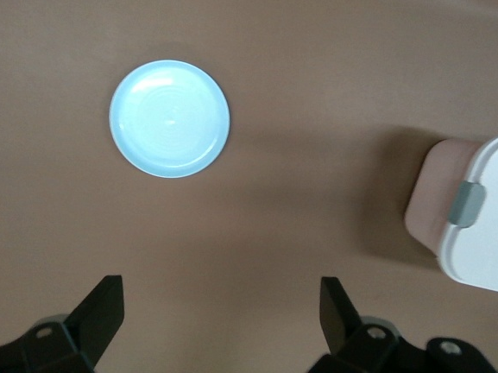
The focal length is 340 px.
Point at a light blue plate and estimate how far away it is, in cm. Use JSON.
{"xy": [169, 117], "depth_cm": 53.9}
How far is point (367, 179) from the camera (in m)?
0.62
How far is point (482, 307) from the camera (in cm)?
71.3
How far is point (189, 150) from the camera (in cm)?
55.4
